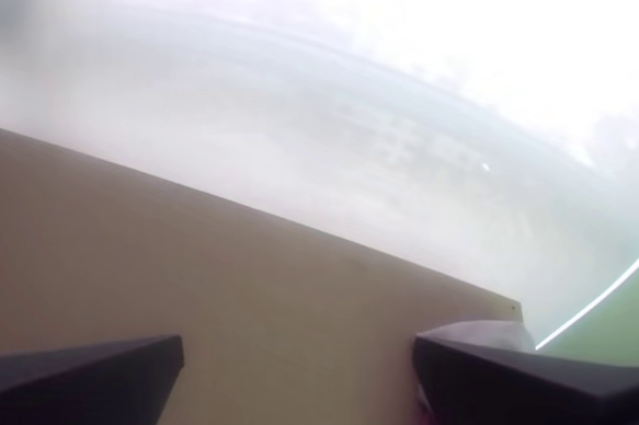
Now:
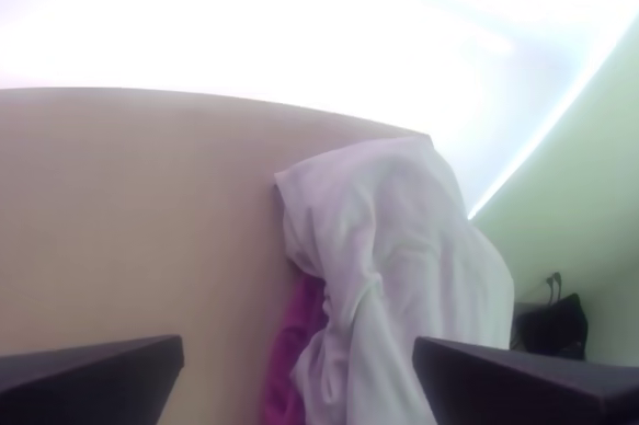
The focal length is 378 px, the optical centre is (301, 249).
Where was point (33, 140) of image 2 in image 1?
[220, 256]
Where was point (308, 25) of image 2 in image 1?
[443, 189]
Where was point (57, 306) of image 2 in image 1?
[252, 410]
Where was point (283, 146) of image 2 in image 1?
[420, 307]
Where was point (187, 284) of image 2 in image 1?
[352, 410]
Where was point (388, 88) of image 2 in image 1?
[492, 248]
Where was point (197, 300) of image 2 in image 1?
[357, 422]
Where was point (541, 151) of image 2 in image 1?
[601, 307]
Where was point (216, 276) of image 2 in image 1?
[371, 406]
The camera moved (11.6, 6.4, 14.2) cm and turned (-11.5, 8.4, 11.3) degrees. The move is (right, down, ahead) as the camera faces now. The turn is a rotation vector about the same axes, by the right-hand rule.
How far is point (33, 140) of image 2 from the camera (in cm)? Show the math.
Same point in image 1: (220, 256)
Lens distortion: too large to triangulate
Depth ≈ 33.4 cm
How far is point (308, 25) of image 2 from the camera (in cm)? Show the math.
Same point in image 1: (443, 189)
Lens distortion: too large to triangulate
Depth ≈ 50.9 cm
